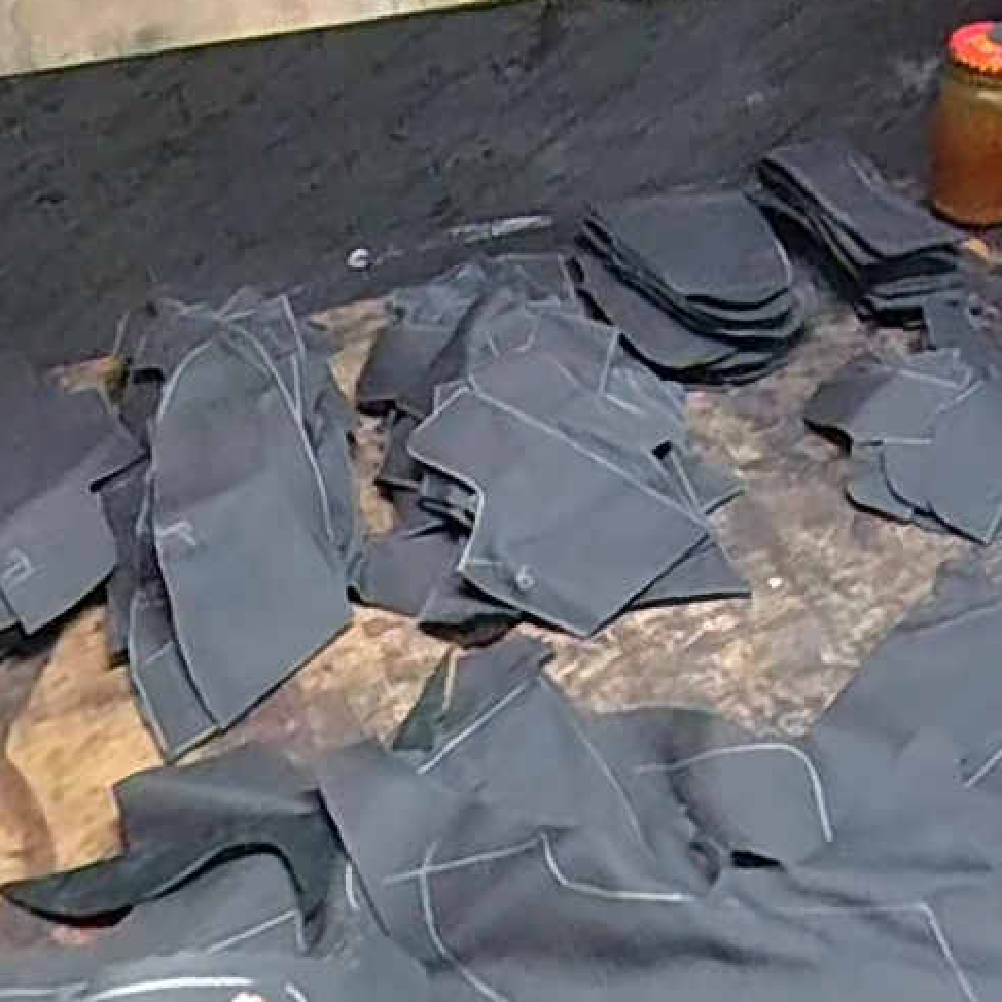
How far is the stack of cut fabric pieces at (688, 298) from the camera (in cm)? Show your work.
Edge pixels: (580, 286), (798, 286)
Actual span ~ 12.5 cm
Span in pixels = 798 - 580 = 218 px
Focal length ~ 1240 px
Depth = focal length * actual span / span in pixels = 1240 * 12.5 / 218 = 71.1 cm
